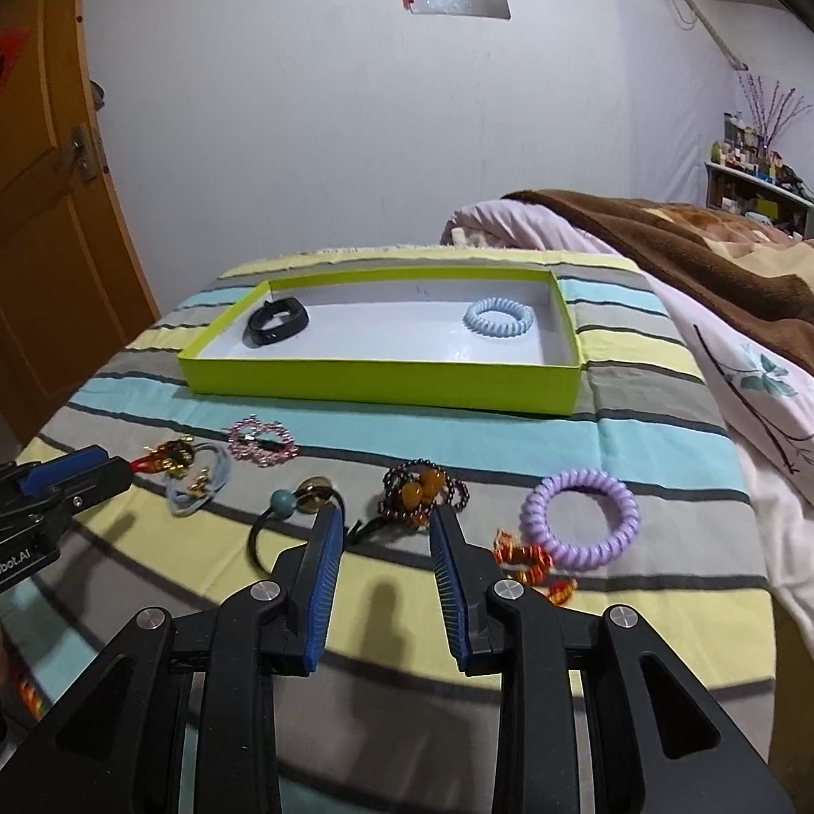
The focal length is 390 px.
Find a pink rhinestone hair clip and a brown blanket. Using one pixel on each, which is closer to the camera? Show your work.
Pink rhinestone hair clip: at (245, 433), depth ≈ 22.3 cm
Brown blanket: at (683, 247), depth ≈ 43.5 cm
Comparison: 22.3 < 43.5
Closer to the camera: pink rhinestone hair clip
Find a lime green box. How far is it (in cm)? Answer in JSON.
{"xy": [384, 337], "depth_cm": 29.7}
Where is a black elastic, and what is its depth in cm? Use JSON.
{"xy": [290, 306], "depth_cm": 34.0}
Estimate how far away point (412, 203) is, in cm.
122.6
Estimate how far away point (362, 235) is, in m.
1.272
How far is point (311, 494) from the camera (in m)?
0.187
